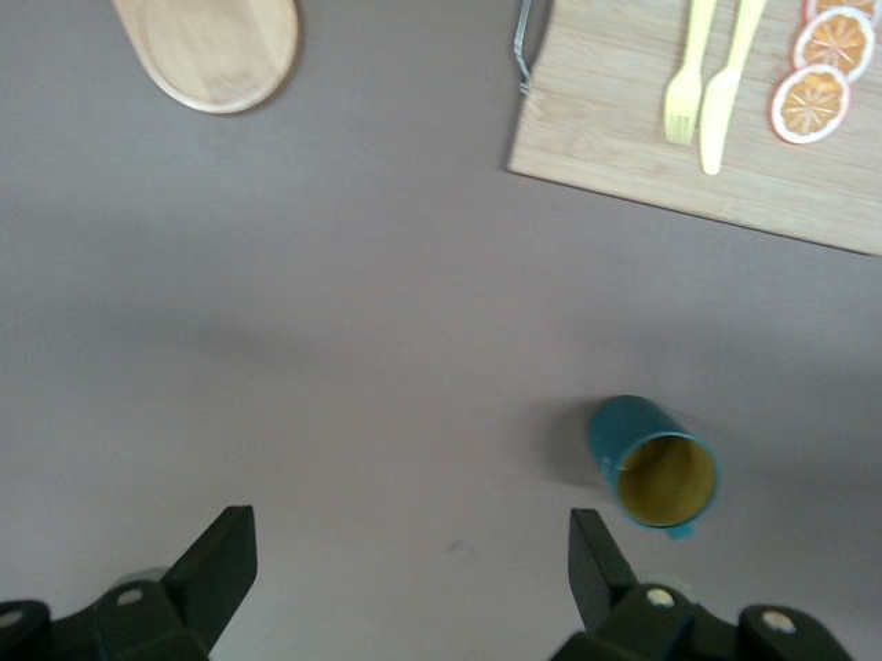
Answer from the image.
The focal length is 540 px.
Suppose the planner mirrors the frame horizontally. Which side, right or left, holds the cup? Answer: Left.
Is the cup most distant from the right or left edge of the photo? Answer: Left.
